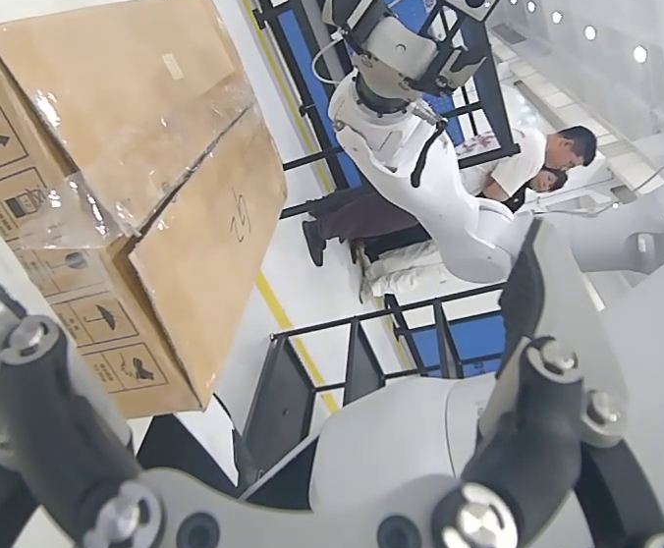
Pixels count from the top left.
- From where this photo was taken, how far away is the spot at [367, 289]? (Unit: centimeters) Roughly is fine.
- The camera is 371 cm from the spot at [367, 289].
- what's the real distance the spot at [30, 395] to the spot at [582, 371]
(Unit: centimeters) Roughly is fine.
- 9 cm or so.
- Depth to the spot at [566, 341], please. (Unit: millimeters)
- Approximately 97 mm.
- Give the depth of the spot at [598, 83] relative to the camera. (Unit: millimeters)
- Depth: 5242 mm.
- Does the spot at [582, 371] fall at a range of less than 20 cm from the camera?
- yes
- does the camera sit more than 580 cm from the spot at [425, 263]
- no
